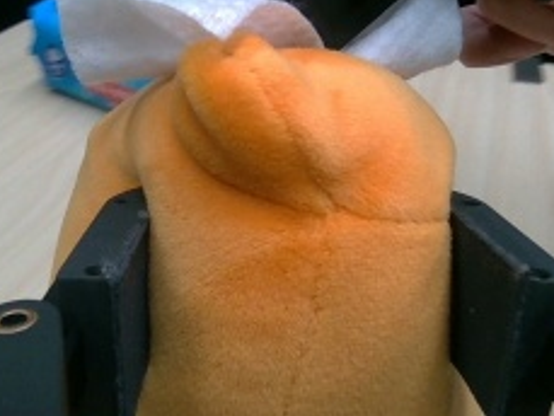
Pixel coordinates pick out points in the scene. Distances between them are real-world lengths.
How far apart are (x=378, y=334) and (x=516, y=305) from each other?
0.019 meters

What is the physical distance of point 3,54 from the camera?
48.3 centimetres

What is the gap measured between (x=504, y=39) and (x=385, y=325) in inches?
5.70

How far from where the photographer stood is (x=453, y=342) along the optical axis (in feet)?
0.296

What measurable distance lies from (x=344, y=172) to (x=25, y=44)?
51.8 centimetres

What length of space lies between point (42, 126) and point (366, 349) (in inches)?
14.17

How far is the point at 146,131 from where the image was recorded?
9.0 centimetres

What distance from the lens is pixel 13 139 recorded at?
363 mm

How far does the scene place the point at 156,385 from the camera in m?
0.081

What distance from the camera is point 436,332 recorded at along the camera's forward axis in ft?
0.281

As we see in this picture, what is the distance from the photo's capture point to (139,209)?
0.281 feet

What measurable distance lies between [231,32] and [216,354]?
6.2cm

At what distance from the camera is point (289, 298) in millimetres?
78

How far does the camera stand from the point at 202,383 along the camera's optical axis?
0.078 m

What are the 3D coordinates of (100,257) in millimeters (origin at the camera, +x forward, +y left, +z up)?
(71, 24, -7)

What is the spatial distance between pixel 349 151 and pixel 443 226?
0.021m

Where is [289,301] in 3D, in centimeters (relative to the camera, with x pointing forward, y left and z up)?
(7.8, -0.2, -1.4)

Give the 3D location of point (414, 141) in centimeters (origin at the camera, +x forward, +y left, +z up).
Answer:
(8.7, -2.2, 1.1)
